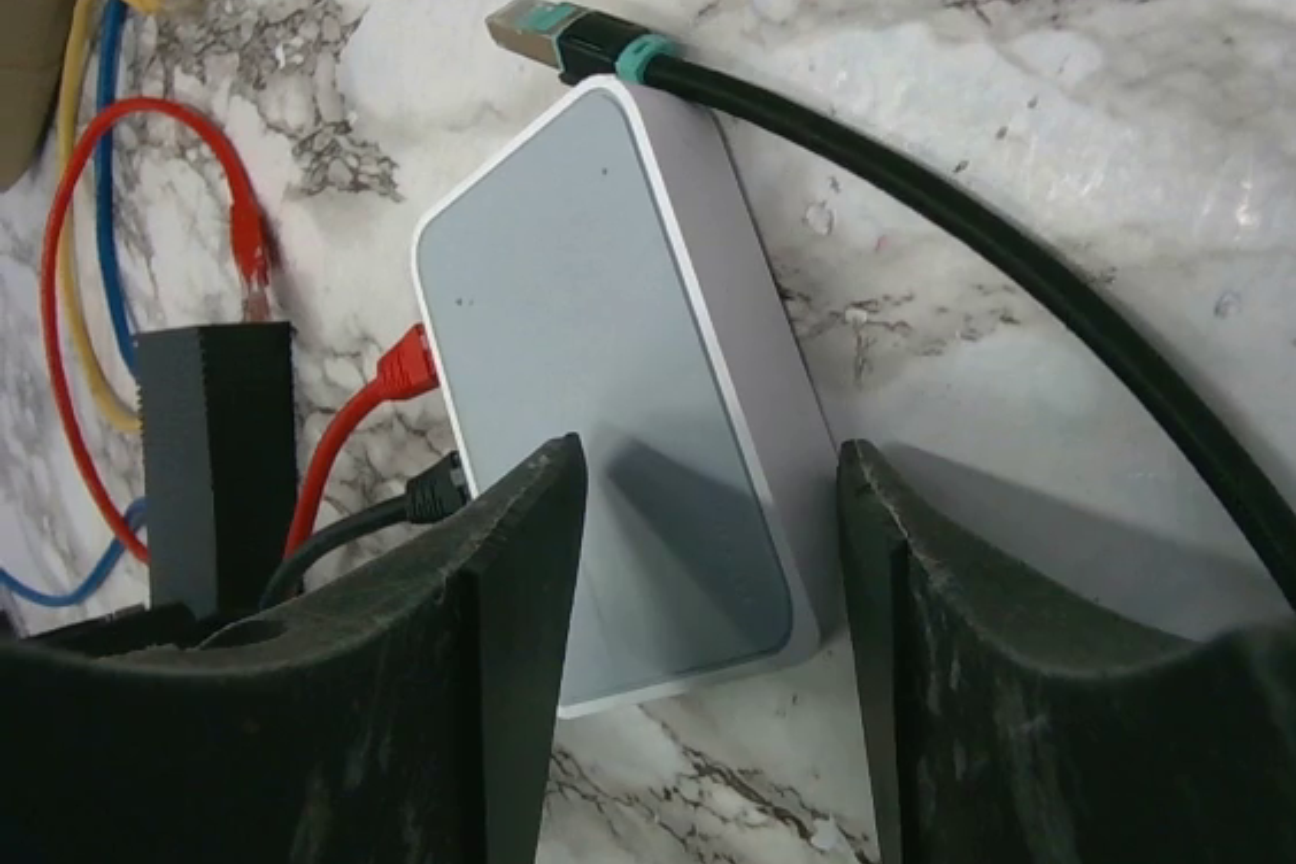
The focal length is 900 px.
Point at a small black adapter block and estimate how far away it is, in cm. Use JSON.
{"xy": [217, 405], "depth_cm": 27.6}
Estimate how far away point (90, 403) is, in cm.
44.6
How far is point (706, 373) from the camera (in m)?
0.142
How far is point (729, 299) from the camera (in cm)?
14.8
